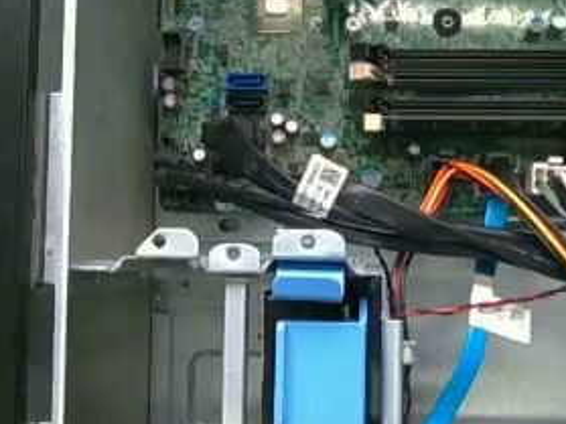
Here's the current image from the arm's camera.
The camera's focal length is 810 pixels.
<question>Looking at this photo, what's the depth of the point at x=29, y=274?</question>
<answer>18cm</answer>
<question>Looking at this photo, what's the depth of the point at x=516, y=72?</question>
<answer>32cm</answer>
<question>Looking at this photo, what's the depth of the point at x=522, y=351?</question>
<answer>34cm</answer>
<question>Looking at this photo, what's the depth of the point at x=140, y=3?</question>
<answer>32cm</answer>
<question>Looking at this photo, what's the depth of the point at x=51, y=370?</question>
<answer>19cm</answer>
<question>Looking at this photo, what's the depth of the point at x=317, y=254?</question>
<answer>19cm</answer>
